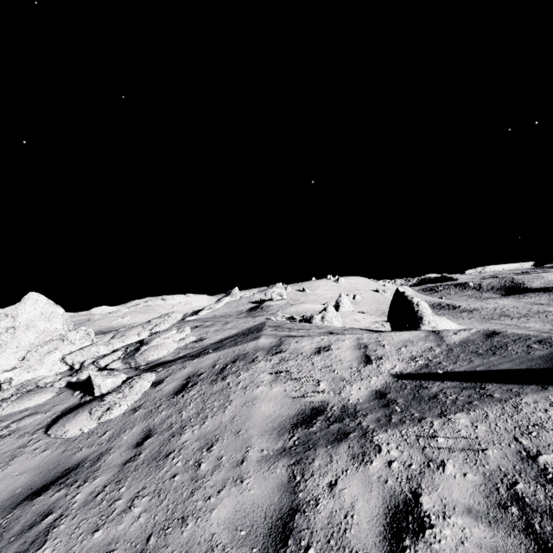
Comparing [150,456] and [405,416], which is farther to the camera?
[150,456]

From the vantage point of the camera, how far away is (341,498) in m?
2.90

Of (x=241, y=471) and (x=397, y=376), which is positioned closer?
(x=241, y=471)

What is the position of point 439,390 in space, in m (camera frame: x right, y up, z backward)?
(2.60, -1.82, -4.42)

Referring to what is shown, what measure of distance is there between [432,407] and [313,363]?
8.40ft

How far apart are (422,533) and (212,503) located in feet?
7.19

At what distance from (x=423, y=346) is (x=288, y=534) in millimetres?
5230

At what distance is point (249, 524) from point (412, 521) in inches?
62.8

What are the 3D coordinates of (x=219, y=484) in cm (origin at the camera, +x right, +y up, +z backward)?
(-71, -257, -342)

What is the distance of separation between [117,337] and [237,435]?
897 cm

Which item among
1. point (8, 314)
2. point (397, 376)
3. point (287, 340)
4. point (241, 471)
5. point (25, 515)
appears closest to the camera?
point (241, 471)

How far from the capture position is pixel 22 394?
7777 millimetres

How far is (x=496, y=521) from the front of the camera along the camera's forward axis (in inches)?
94.5

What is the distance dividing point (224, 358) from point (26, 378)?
746 centimetres

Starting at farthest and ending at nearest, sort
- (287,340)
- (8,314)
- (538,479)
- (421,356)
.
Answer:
(8,314)
(287,340)
(421,356)
(538,479)

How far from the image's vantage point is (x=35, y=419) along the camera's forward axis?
21.1 ft

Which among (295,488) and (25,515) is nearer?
(295,488)

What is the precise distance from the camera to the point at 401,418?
151 inches

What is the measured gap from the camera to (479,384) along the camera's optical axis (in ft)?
14.0

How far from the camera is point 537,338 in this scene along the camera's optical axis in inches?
223

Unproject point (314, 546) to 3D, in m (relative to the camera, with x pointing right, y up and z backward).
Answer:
(0.34, -2.48, -2.54)

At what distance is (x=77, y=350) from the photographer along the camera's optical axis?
10070 mm

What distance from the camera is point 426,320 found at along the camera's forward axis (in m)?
10.9
